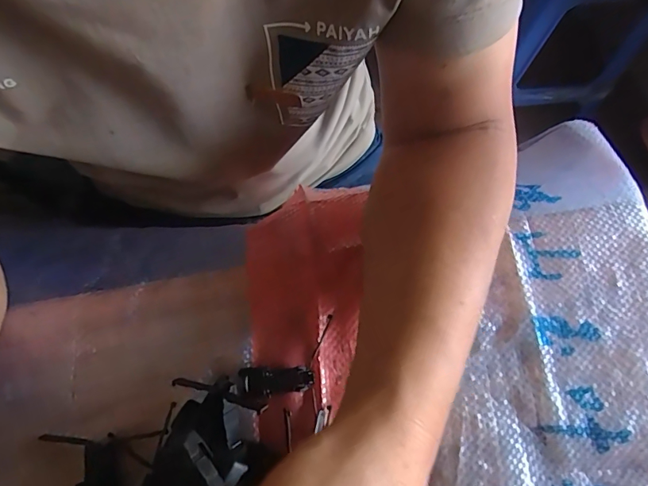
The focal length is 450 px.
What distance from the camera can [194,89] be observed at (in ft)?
0.856

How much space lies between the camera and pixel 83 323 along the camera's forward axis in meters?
0.309

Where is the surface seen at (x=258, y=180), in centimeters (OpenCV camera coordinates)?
(-6.0, -5.7, 40.7)

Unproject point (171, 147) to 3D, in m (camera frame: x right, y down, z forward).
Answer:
(-0.108, -0.067, 0.313)

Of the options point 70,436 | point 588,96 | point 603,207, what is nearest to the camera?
point 70,436

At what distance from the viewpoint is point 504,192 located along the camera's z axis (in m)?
0.261

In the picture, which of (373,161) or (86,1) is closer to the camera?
(86,1)

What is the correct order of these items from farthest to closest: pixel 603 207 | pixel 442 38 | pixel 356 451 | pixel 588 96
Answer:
pixel 588 96
pixel 603 207
pixel 442 38
pixel 356 451

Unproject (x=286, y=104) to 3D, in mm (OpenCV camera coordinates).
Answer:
(-25, -91, 292)

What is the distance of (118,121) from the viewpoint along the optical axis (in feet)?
0.930

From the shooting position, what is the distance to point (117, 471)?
278 mm

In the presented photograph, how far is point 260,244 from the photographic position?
0.327 meters

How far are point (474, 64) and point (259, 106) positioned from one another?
0.446ft

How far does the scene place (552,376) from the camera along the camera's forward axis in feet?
0.968

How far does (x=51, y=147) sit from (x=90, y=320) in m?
0.120

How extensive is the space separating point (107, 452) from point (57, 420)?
1.76 inches

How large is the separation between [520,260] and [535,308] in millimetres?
35

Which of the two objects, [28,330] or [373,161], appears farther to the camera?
[373,161]

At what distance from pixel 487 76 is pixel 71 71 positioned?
232 mm

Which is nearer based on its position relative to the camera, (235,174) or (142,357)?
(142,357)

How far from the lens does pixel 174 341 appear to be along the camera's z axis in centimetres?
30.4

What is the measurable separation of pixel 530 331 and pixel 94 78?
31.2 centimetres

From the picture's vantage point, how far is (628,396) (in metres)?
0.291
